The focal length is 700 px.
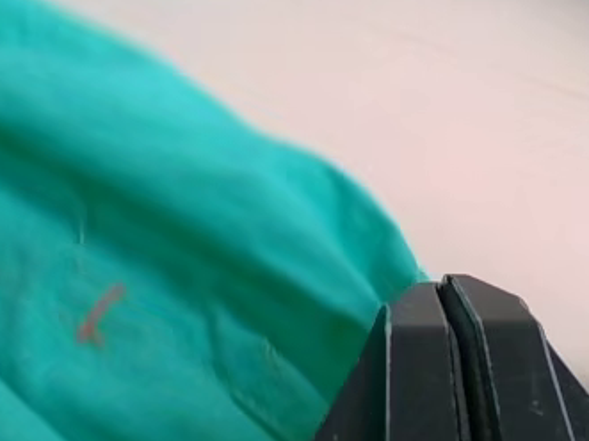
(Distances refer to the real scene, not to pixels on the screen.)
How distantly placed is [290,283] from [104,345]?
31 millimetres

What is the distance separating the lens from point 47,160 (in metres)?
0.136

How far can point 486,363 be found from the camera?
68 millimetres

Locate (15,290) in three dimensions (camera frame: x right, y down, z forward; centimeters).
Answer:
(-4.5, 1.2, 12.2)

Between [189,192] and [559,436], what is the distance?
83 mm

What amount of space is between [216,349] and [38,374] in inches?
1.03

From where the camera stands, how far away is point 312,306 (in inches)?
4.42

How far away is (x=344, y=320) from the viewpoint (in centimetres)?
10.9

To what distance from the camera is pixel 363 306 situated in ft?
0.361

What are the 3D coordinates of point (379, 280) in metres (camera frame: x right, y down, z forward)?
(0.015, 0.010, 0.118)

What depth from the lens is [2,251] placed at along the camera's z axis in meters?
0.127

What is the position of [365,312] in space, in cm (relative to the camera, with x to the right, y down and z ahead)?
(1.2, 1.5, 11.0)

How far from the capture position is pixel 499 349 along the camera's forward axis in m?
0.069

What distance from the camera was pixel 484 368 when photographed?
0.221ft

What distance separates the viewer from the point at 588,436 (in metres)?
0.060
